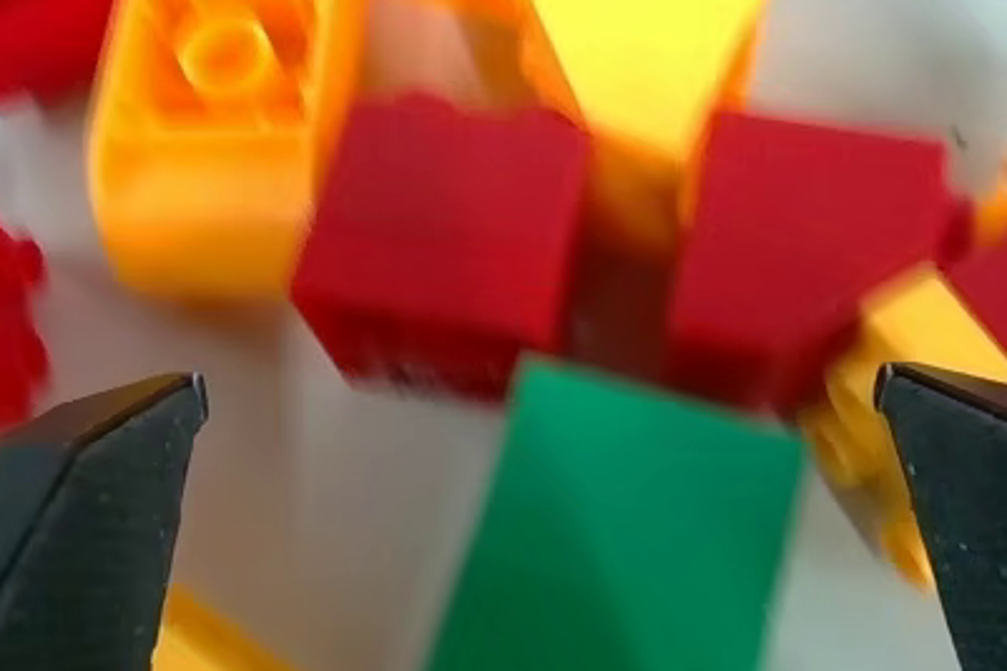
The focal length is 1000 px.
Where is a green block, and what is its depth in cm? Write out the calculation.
Pixel: (596, 659)
Endpoints: (466, 561), (761, 652)
Span in pixels = sqrt((761 - 466)^2 + (652 - 561)^2) = 309 px
Physical span ≈ 3.1 cm
Depth = focal length * physical span / span in pixels = 1000 * 3.1 / 309 = 10.0 cm
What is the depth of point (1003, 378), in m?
0.108
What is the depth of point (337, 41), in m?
0.139
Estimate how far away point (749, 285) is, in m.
0.115
